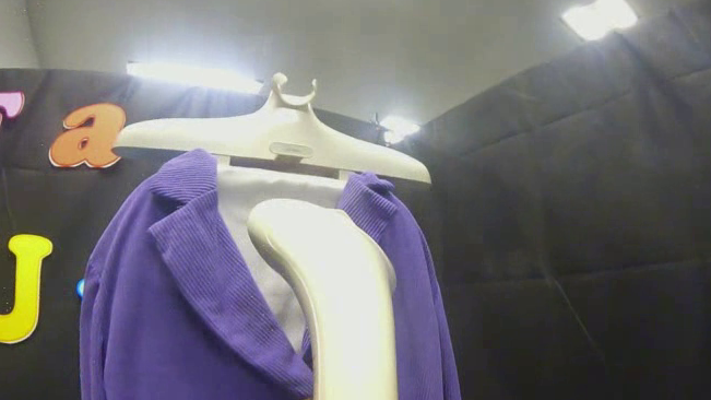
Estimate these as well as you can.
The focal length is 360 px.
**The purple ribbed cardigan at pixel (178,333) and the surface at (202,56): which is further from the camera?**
the surface at (202,56)

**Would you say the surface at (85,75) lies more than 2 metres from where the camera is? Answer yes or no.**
no

